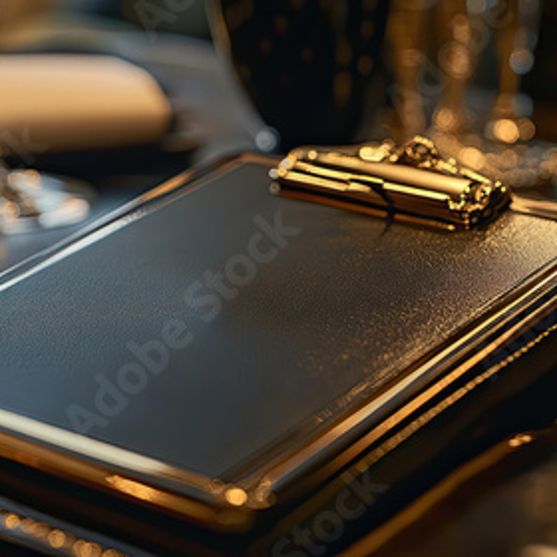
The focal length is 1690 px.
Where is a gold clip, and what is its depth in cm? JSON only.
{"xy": [392, 184], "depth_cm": 60.0}
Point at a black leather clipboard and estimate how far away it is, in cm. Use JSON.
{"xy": [225, 341], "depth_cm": 50.3}
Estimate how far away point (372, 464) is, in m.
0.466
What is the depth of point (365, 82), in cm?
84.1
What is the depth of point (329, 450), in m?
0.454
